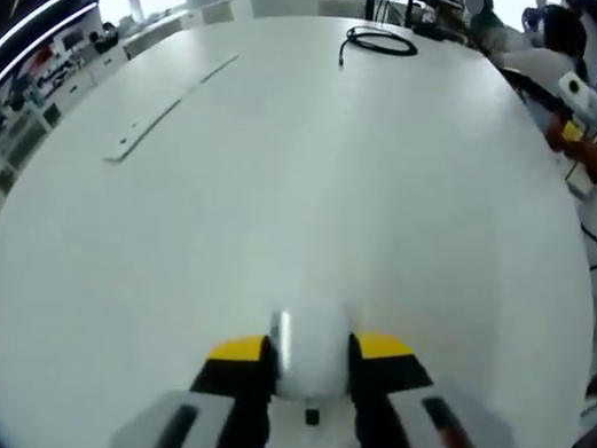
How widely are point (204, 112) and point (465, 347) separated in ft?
1.148

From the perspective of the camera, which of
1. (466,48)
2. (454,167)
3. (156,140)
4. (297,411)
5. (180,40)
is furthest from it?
(180,40)

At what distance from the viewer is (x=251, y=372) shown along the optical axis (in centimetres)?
7.4

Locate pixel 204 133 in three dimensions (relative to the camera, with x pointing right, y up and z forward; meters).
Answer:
(-0.104, 0.099, 0.239)

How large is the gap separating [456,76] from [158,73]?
0.612 meters

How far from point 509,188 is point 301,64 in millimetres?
332

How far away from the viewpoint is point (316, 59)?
0.331 meters

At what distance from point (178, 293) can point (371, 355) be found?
13.2 centimetres

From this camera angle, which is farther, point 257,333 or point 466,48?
point 466,48

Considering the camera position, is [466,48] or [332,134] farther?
[466,48]

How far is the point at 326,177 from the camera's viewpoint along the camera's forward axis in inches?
7.57

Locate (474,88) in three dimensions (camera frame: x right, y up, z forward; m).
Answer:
(0.305, 0.237, 0.286)

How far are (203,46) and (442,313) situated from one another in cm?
70.6

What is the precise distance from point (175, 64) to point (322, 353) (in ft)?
1.969

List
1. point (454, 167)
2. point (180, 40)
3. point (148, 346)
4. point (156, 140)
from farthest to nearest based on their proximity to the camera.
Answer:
point (180, 40) > point (156, 140) > point (454, 167) > point (148, 346)

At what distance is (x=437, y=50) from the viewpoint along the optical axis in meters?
0.386

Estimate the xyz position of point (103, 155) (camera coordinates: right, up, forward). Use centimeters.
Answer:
(-28.2, 9.8, 25.3)

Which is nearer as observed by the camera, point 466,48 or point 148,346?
point 148,346

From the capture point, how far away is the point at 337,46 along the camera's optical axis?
0.367 m

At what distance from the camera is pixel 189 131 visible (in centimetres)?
24.6

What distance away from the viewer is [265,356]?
89 millimetres

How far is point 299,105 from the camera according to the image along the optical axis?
0.250m

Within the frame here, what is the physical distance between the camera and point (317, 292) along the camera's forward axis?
145 mm
